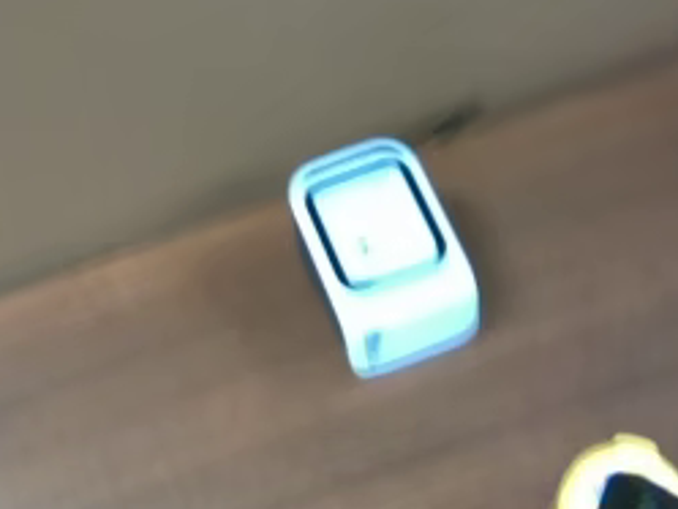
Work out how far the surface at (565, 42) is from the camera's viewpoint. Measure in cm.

70.4cm.

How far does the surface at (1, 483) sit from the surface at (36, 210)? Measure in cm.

19.4cm.

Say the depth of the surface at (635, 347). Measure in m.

0.613m.

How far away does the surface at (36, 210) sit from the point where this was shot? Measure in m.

0.620m.

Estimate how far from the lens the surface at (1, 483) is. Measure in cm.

57.7cm.

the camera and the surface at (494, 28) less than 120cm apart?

Yes.

